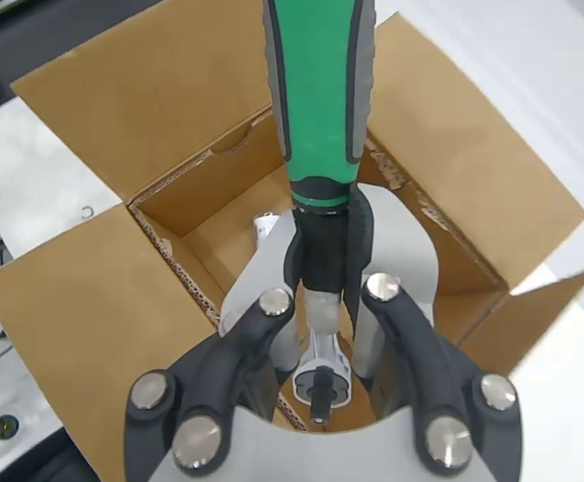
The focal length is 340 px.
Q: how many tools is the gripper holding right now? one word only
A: one
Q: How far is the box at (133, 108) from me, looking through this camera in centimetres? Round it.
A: 28
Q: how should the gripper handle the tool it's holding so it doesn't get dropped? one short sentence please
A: keep a firm grip on its shaft and lower it gently before letting go.
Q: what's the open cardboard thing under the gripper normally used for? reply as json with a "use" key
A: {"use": "storing, packing or shipping items"}
